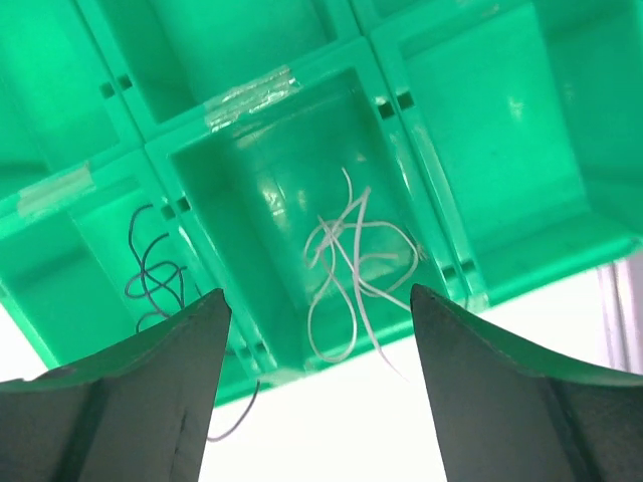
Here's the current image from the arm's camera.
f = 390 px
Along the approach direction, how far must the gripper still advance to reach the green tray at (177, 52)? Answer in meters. About 0.180 m, forward only.
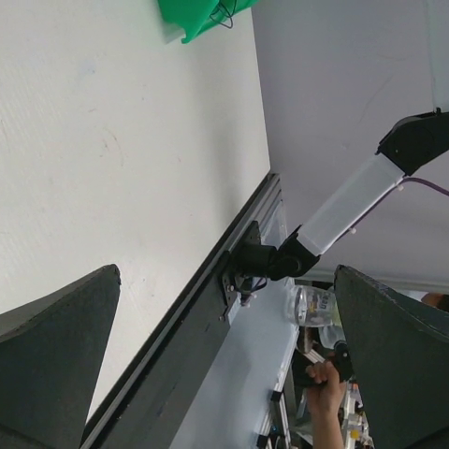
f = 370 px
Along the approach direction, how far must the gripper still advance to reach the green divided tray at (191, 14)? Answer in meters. About 0.381 m, forward only.
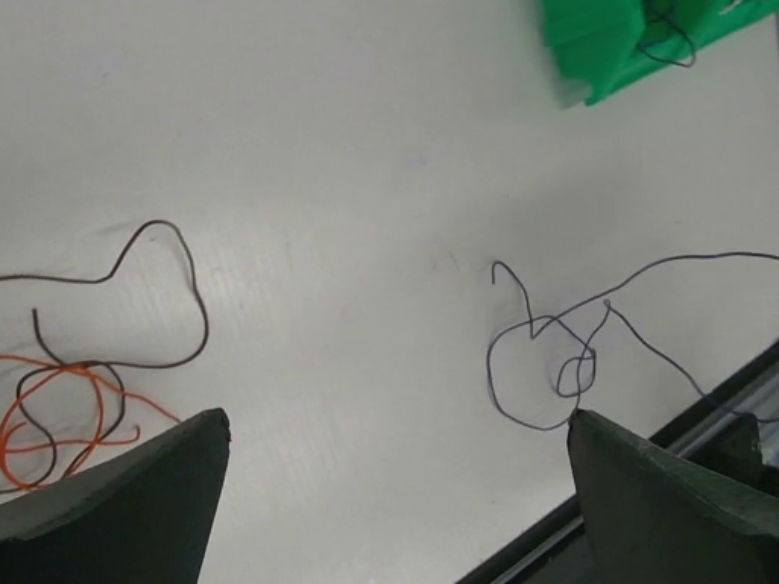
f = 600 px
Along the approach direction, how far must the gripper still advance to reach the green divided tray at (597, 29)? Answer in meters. About 0.356 m, forward only.
